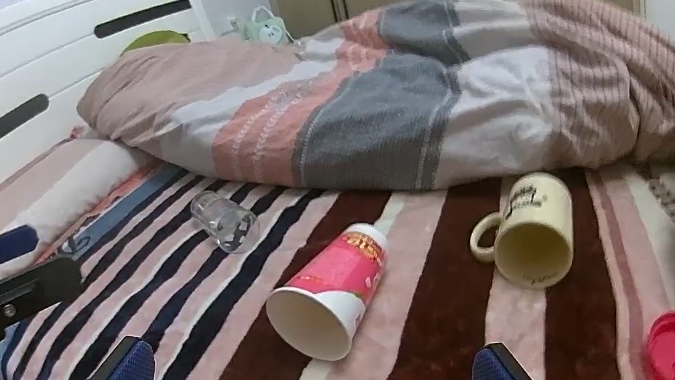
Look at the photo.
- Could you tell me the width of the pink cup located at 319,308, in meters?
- 0.066 m
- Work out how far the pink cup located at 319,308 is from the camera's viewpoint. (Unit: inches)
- 11.7 in
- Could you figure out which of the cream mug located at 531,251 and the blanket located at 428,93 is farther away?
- The blanket
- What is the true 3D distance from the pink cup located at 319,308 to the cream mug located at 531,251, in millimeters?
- 217 mm
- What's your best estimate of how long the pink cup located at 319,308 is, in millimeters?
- 120 mm
